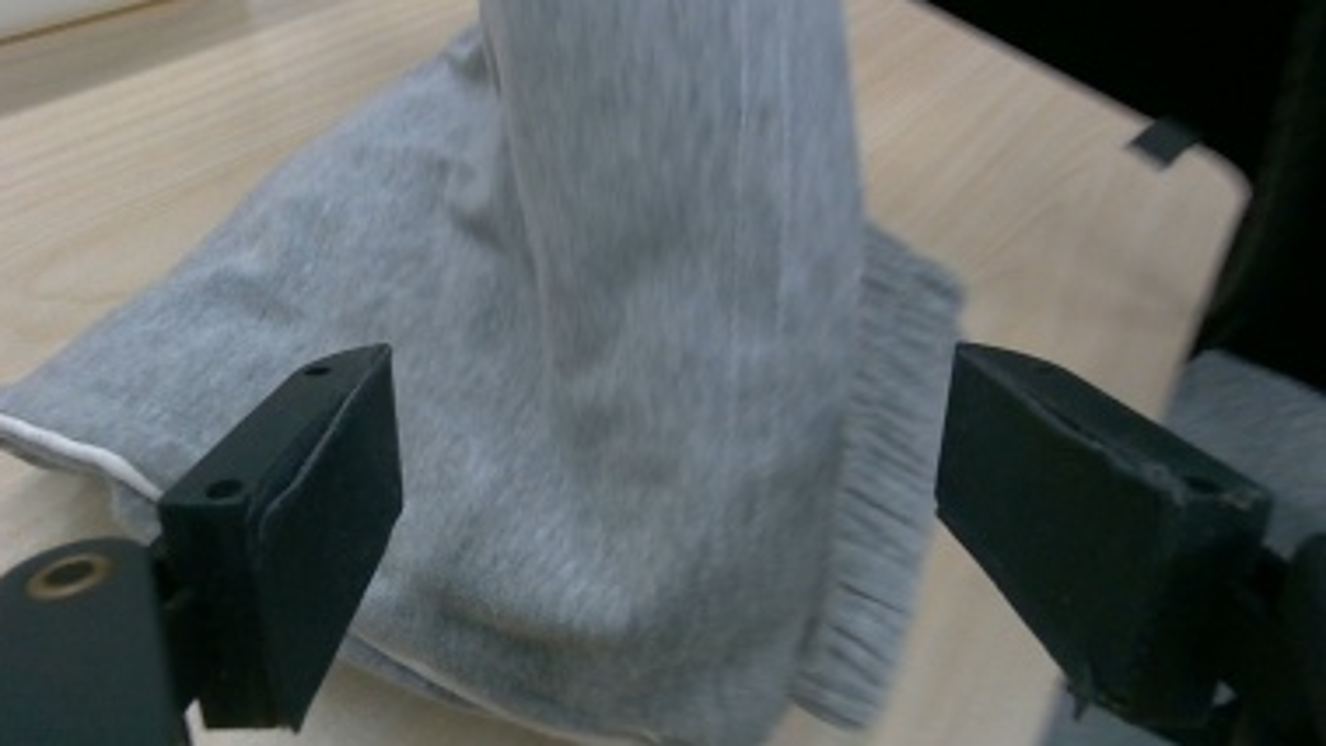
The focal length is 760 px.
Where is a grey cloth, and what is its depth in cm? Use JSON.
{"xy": [607, 439], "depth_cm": 15.1}
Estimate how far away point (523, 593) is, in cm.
15.4
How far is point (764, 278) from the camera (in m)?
0.135
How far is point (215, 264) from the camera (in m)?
0.207
